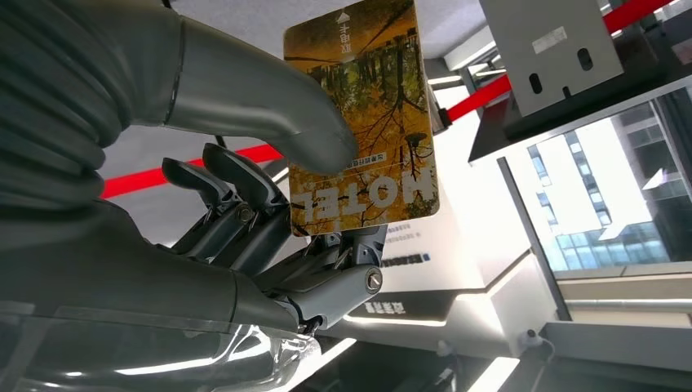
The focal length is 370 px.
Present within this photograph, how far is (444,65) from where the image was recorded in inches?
132.60

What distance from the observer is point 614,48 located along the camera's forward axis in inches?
27.70

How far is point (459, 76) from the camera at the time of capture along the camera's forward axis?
3472mm

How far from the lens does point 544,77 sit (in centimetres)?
79.3

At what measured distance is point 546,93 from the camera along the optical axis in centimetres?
79.2

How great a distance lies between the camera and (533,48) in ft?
2.642

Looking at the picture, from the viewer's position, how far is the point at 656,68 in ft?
2.168

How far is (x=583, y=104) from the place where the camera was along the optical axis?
74.5 centimetres

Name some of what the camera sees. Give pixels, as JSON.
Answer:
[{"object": "room key card", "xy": [366, 122]}]
